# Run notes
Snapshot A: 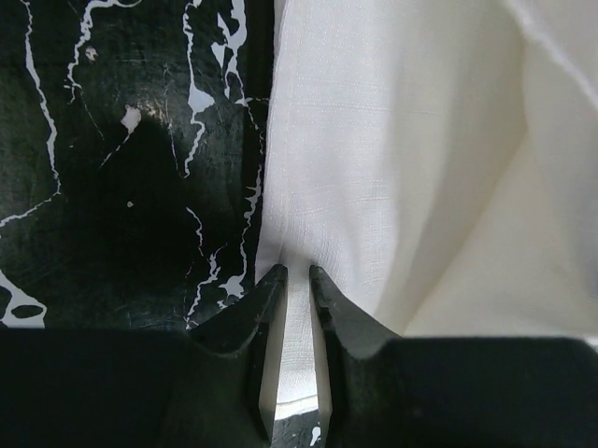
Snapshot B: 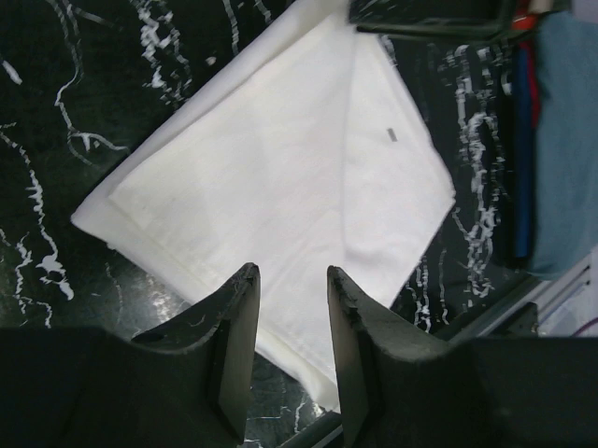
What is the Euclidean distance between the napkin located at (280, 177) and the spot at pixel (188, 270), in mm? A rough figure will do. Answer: 85 mm.
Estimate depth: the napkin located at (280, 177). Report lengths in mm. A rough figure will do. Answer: 246 mm.
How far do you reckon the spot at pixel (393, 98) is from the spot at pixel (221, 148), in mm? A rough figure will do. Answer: 157 mm.
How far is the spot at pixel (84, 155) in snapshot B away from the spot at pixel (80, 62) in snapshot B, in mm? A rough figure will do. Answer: 45 mm.
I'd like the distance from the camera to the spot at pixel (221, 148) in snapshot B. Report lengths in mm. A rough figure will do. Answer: 220 mm.
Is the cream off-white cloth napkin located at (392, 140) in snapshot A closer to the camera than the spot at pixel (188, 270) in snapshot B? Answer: Yes.
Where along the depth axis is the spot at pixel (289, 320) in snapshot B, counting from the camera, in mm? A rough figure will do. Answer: 265 mm.
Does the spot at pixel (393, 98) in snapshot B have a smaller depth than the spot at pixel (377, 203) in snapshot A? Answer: No.
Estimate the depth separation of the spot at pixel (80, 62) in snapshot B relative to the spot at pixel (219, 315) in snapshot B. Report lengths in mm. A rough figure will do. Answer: 87 mm.
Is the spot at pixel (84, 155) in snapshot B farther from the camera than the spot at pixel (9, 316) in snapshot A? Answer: Yes.
